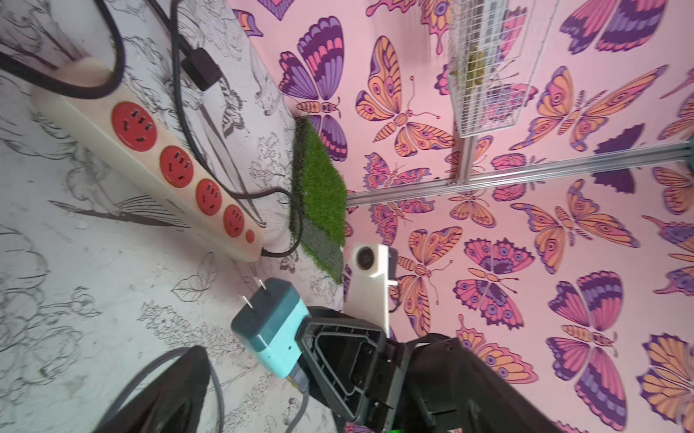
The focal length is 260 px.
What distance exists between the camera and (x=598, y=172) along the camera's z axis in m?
0.77

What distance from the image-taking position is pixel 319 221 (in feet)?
2.03

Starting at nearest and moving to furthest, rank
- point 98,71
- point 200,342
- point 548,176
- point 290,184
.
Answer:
point 98,71, point 200,342, point 290,184, point 548,176

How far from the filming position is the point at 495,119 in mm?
650

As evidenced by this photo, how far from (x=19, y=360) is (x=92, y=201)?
0.10 m

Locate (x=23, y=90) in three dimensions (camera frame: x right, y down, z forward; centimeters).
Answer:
(-21.5, -7.9, 16.2)

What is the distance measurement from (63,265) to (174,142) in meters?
0.12

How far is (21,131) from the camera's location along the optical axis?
0.16 m

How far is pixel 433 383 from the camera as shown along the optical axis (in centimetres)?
25.4

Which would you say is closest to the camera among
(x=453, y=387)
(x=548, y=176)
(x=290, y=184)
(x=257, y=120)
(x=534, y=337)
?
(x=453, y=387)

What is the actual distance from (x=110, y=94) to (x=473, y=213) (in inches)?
33.62

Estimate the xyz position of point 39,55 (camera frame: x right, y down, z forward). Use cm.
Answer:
(-21.6, -10.6, 17.2)

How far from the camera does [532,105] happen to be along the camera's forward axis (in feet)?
2.06

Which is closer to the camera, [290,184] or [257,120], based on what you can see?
[257,120]

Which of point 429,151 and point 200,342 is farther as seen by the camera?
point 429,151

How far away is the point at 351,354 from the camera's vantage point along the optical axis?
211mm

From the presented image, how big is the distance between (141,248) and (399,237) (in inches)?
28.89

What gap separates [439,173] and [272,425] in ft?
2.42

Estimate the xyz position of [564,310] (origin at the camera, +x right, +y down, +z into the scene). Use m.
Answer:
(0.524, 0.213, 0.675)

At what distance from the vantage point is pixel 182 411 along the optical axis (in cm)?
7.8

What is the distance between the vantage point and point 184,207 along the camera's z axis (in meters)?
0.25

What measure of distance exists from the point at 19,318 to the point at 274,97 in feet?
1.53
